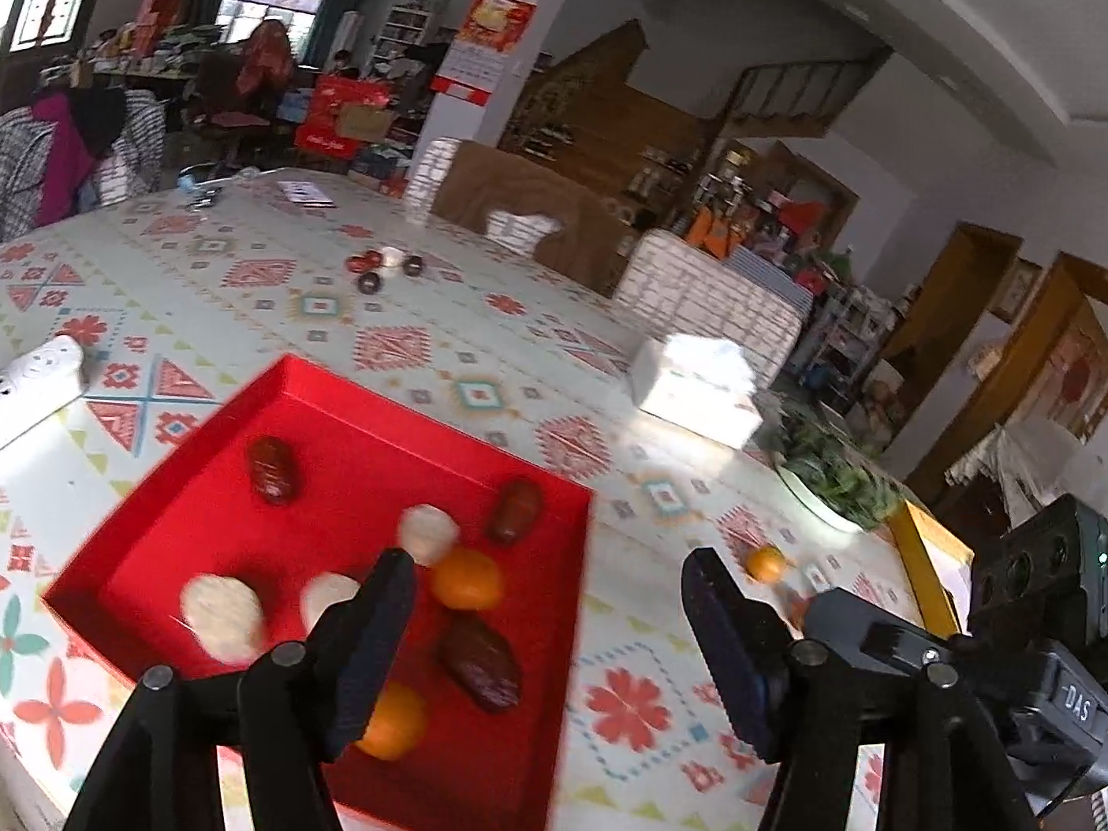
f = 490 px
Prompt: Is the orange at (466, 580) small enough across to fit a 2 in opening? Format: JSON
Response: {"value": true}

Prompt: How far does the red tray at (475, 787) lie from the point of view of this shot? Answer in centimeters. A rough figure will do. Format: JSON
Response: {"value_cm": 18}

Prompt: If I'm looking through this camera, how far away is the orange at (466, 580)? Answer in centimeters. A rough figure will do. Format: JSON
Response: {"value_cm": 23}

